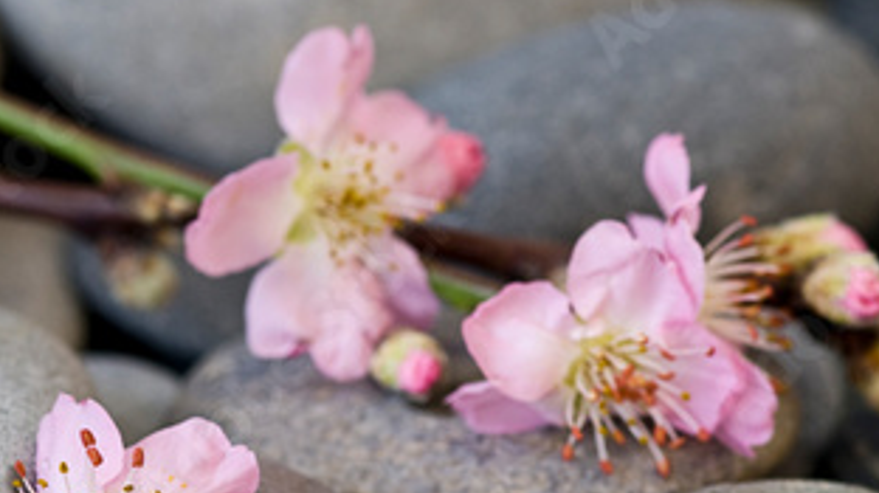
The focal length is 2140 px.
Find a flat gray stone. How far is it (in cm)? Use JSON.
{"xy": [443, 463], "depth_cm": 23.2}
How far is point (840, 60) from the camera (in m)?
0.291
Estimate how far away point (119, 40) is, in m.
0.296
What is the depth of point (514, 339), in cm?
22.2
